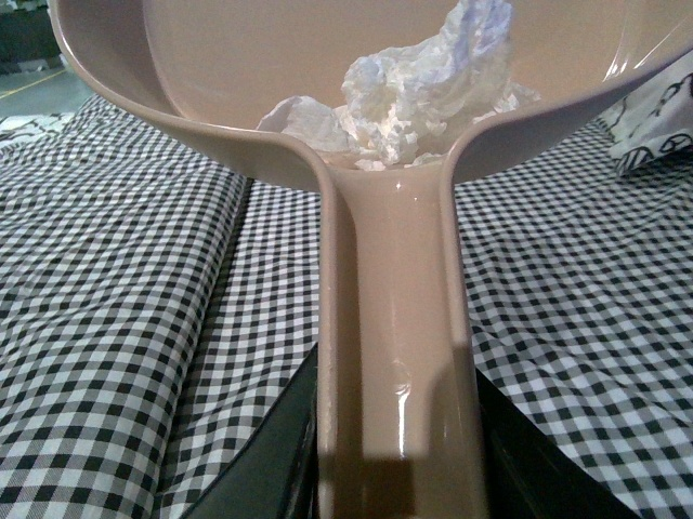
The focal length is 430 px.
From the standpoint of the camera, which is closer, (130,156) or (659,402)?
(659,402)

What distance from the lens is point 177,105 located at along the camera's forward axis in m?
0.18

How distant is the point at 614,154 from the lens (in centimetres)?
70.8

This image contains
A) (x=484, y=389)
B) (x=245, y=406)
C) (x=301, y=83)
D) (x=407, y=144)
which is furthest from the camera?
(x=245, y=406)

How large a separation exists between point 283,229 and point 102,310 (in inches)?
12.71

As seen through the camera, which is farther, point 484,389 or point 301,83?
point 301,83

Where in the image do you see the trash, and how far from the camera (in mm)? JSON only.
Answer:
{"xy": [417, 92], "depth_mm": 129}

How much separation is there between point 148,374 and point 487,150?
0.36 metres

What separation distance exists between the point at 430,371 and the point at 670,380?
42.2 cm

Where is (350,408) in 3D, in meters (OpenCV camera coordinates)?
(0.001, 0.026, 0.079)

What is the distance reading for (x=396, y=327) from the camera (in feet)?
0.29

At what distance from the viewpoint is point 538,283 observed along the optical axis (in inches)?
20.35

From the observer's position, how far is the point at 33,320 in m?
0.43

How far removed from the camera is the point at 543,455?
0.07 metres

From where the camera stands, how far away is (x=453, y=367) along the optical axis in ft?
0.26

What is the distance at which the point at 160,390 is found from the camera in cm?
37.2

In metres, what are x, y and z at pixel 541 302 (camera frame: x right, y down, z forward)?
(0.223, 0.042, 0.490)

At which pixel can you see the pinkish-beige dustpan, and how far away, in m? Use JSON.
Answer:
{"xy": [395, 323], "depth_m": 0.090}

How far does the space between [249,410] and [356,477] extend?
0.35m
